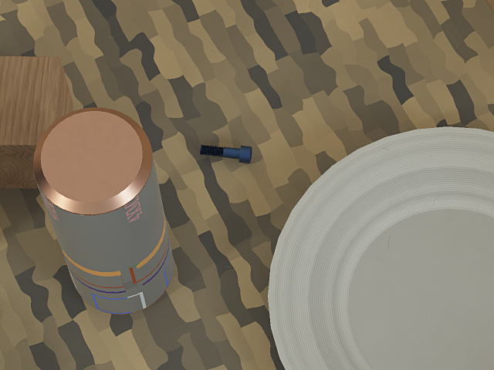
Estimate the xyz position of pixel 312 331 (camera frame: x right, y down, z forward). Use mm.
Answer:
(33, 74, 737)

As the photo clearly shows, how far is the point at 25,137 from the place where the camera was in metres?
0.744

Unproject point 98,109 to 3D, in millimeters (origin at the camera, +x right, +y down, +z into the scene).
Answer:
(-67, -34, 658)

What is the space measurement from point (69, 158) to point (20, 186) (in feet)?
0.486

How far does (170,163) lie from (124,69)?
2.53 inches

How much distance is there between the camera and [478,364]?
73.6cm

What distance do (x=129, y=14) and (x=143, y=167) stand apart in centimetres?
21.1

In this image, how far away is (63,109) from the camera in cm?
77.9

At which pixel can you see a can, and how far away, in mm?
(106, 208), 639 mm

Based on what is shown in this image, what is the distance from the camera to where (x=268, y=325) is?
0.753 metres

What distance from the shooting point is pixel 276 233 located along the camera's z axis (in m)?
0.774

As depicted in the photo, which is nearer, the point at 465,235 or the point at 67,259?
the point at 67,259

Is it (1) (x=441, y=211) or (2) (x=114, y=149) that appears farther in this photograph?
(1) (x=441, y=211)

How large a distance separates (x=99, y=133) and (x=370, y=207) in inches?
7.02

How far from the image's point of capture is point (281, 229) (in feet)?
2.544

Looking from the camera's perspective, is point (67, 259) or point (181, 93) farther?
point (181, 93)

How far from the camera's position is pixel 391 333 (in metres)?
0.745

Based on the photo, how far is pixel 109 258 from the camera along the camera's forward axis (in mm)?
685
